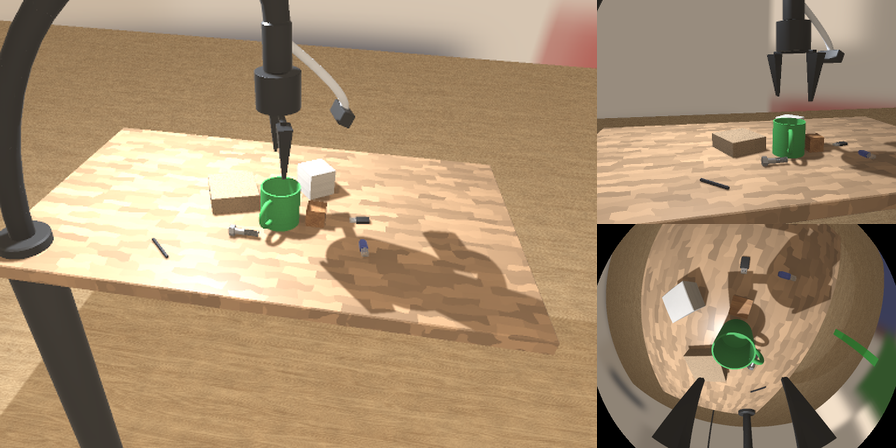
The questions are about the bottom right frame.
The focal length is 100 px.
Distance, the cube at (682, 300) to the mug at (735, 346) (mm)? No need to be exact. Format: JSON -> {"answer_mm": 156}
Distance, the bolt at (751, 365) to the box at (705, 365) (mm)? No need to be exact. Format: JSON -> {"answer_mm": 121}
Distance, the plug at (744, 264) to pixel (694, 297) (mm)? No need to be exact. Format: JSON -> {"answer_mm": 117}
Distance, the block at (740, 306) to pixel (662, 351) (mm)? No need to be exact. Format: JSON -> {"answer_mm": 305}
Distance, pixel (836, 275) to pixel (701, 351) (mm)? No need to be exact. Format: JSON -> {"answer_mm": 442}
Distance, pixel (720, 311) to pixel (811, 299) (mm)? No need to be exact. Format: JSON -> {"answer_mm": 222}
